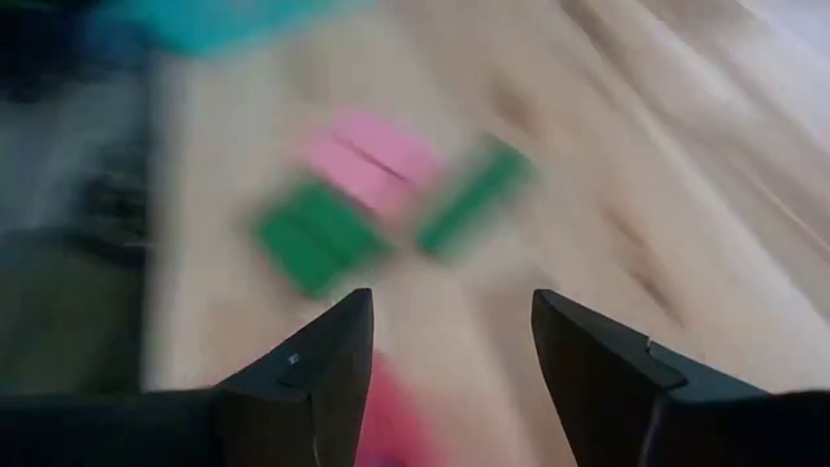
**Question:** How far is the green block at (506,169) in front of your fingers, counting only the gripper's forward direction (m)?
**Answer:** 0.142

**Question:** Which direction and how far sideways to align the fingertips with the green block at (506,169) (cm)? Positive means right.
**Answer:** 3.5

